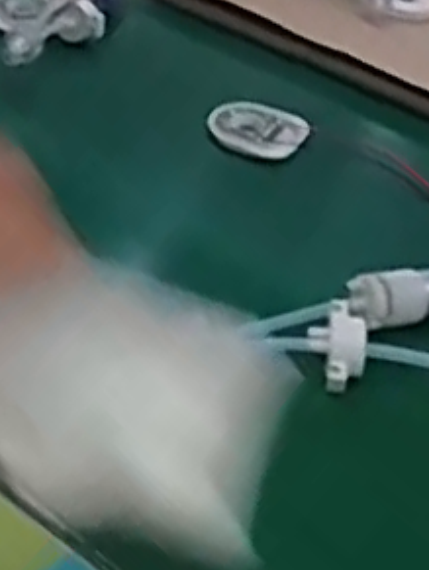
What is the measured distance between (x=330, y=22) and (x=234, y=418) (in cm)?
52.8

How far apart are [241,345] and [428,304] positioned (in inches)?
9.38

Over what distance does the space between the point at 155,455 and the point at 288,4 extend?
558mm

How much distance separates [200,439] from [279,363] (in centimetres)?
3.5

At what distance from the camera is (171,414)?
1.054ft

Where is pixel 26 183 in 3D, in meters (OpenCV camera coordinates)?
(-0.057, -0.031, 0.332)

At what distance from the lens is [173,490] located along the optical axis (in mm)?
318

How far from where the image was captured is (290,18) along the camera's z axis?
0.80m

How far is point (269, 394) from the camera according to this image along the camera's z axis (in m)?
0.33

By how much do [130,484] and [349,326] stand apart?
22.7 centimetres

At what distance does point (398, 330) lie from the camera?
549mm

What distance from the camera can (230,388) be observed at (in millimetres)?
328

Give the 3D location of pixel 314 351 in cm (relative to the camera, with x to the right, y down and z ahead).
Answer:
(4.6, 3.1, 52.3)

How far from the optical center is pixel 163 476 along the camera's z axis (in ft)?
1.04

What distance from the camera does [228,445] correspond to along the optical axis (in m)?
0.33

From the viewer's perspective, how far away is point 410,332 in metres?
0.55

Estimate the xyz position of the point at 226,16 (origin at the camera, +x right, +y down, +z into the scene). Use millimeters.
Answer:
(8, -196, 809)

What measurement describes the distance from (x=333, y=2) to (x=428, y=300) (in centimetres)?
33.4
